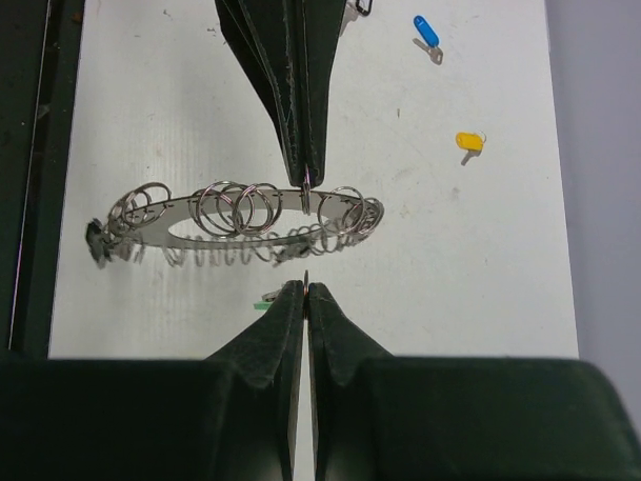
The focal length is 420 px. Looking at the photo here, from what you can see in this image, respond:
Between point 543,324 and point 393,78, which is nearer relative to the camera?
point 393,78

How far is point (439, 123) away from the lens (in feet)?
1.798

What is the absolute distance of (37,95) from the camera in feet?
1.028

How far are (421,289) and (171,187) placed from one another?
30.1 centimetres

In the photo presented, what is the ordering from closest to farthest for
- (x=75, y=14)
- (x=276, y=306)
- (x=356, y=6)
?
(x=276, y=306) → (x=75, y=14) → (x=356, y=6)

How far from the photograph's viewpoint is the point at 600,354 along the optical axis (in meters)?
0.633

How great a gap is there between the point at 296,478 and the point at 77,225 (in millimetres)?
290

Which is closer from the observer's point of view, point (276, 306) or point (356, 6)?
point (276, 306)

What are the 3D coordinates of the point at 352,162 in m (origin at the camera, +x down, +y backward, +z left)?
(-0.087, -0.464, -0.035)

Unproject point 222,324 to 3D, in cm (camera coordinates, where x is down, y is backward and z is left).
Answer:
(7.4, -36.2, 8.6)

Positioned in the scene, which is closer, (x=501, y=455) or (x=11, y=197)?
(x=501, y=455)

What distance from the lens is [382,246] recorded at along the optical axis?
18.47 inches

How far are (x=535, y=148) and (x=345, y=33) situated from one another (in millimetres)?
367

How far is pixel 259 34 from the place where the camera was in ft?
0.410

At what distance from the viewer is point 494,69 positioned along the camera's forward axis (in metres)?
0.629

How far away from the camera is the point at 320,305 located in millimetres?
117

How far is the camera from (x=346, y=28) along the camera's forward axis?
0.489 metres

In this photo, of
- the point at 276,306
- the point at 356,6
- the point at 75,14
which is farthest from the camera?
the point at 356,6

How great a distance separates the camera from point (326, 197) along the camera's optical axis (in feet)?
0.567

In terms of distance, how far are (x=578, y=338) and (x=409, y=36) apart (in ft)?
1.723

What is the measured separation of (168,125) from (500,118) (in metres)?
0.484

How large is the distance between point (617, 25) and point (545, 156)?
0.225 metres

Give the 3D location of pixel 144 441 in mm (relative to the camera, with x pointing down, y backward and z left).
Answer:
(14, -29, 13)
